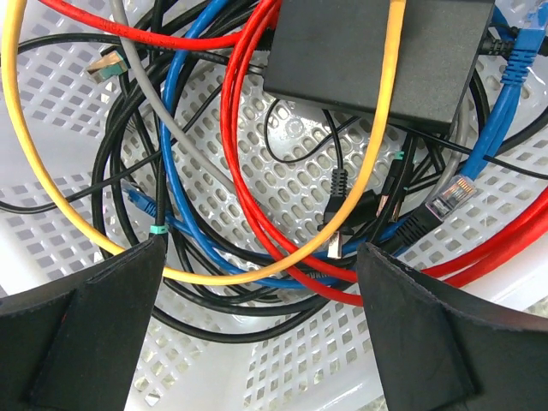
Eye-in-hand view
<question>By how much, and which way, is the white perforated basket at (60, 94) off to the side of the gripper?</question>
<answer>Best guess: 0.132m left.</answer>
<question>Approach-axis distance from fingertips to the white perforated basket at (60, 94), please.</question>
<answer>The white perforated basket at (60, 94): 0.109m.</answer>
